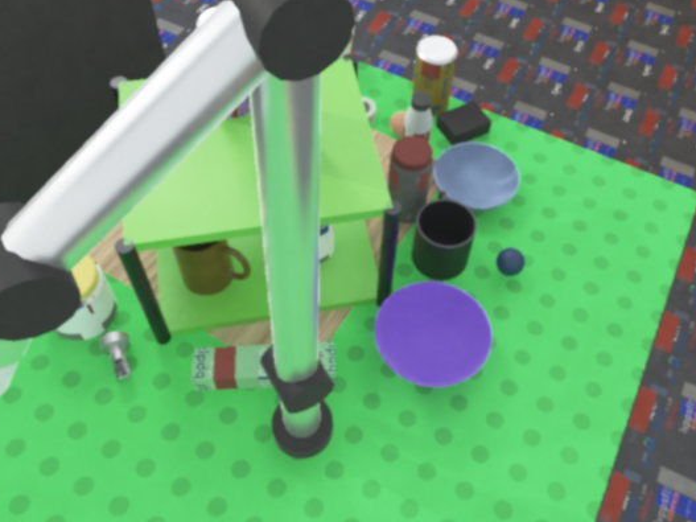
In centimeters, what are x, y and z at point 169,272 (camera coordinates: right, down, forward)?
(-25.3, 1.7, 104.9)

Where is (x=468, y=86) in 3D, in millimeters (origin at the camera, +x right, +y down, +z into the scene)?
(362, -525, 2174)

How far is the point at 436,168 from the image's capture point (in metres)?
1.140

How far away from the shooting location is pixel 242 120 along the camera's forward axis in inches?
36.82

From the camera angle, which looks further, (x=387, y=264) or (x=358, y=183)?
(x=387, y=264)

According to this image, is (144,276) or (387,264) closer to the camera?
(144,276)

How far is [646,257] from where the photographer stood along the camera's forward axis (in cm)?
109.4

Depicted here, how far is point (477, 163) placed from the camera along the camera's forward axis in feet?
3.870

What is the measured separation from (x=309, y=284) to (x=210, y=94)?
0.243m

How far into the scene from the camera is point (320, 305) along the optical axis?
1021mm

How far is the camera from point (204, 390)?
96.5 centimetres

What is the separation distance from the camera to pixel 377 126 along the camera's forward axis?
48.73 inches

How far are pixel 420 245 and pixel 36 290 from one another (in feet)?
2.148

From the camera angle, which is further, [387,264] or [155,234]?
[387,264]

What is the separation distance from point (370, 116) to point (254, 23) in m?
0.857

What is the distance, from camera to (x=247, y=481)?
2.952ft

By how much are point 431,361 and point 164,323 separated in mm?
359
